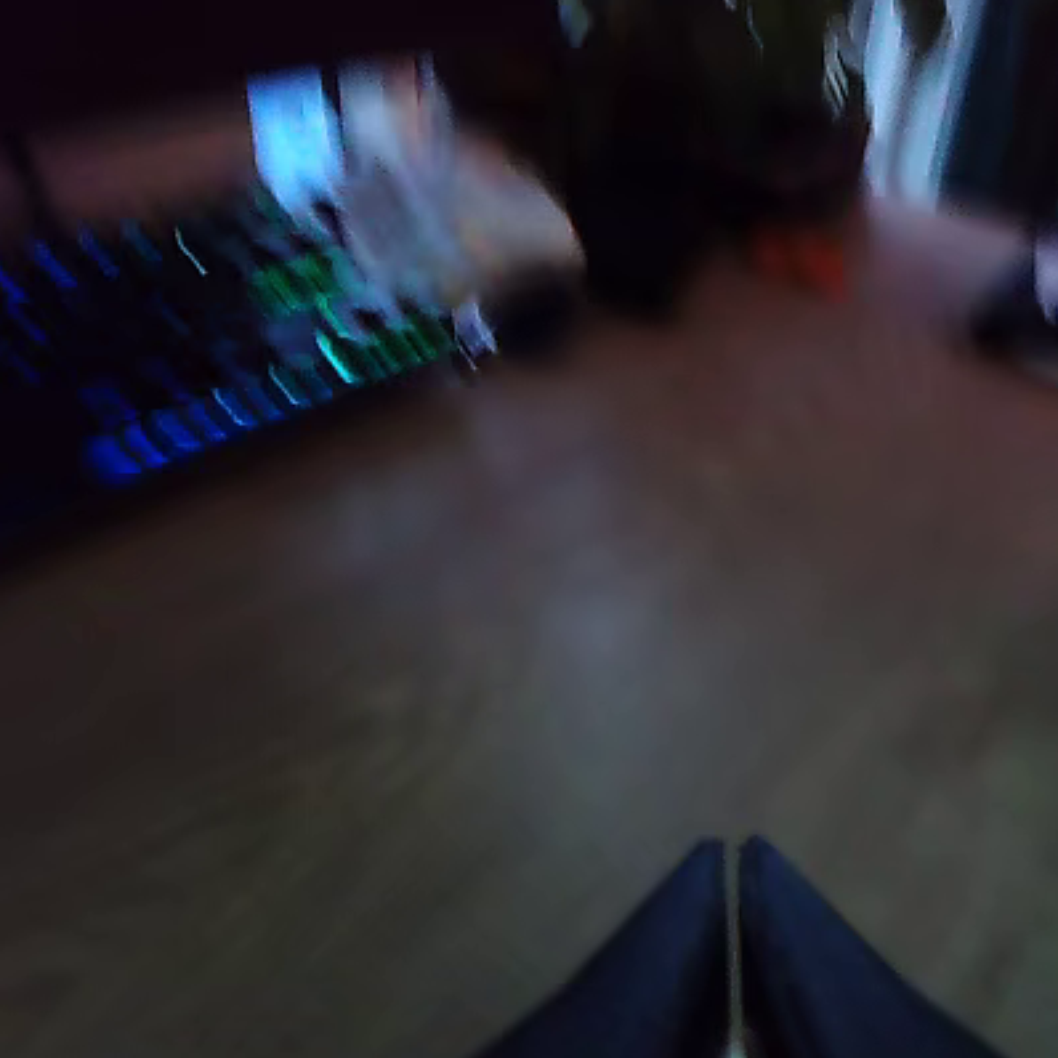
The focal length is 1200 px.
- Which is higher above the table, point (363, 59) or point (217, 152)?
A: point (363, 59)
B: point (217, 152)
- A: point (363, 59)
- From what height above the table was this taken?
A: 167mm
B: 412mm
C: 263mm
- C: 263mm
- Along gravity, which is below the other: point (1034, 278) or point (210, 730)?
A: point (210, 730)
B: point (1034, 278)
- A: point (210, 730)
